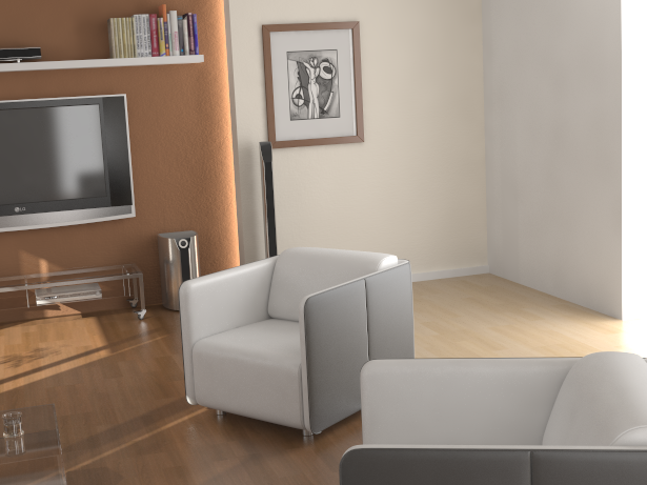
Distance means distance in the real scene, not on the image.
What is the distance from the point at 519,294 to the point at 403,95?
170 centimetres

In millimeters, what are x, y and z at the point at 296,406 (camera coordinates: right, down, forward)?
(-120, 711, 4065)

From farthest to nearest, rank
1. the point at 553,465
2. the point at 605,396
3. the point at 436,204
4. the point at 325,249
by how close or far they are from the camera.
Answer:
the point at 436,204, the point at 325,249, the point at 605,396, the point at 553,465

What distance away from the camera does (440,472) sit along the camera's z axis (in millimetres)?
2295

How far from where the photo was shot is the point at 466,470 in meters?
2.29

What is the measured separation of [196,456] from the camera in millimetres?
4008

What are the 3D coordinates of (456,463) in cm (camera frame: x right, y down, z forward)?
(32, 53, 229)

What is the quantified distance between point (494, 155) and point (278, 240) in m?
1.79

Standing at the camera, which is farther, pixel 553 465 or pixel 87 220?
pixel 87 220

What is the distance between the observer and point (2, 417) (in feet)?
11.4

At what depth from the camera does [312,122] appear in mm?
6818

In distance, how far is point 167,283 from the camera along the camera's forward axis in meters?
6.64

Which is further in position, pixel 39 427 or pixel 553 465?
pixel 39 427

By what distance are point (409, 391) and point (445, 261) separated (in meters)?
4.40

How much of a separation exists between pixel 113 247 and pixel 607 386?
4767 millimetres

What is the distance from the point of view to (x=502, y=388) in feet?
9.73

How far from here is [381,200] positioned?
7.09 meters

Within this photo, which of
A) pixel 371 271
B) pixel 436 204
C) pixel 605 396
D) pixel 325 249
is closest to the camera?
pixel 605 396

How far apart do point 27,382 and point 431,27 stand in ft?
12.8

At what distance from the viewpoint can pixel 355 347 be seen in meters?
4.26

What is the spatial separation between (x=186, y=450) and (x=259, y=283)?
1.03 m

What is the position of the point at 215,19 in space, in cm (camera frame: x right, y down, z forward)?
(-79, -163, 673)

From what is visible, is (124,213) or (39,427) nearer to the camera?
(39,427)
